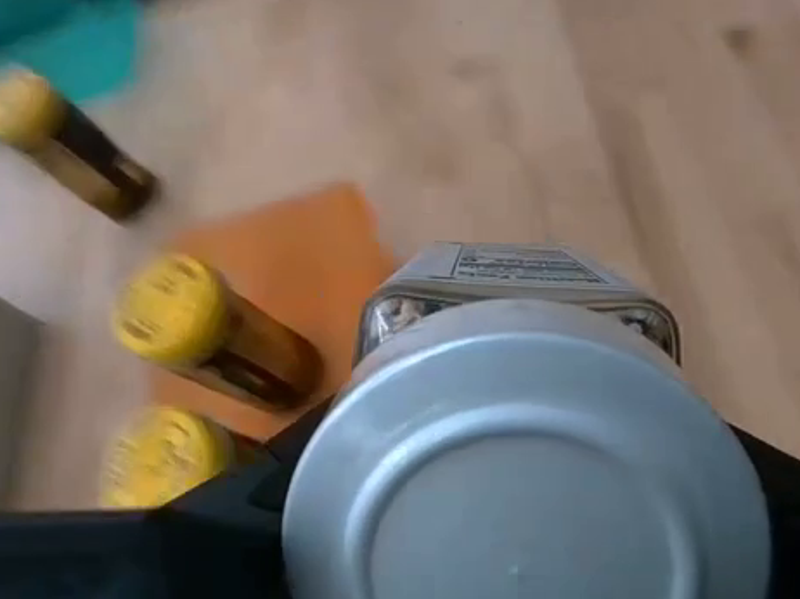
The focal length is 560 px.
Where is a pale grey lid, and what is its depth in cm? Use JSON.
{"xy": [525, 480], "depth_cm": 4.7}
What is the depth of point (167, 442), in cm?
21.2
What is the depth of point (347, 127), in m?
0.407
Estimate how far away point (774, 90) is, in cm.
33.4
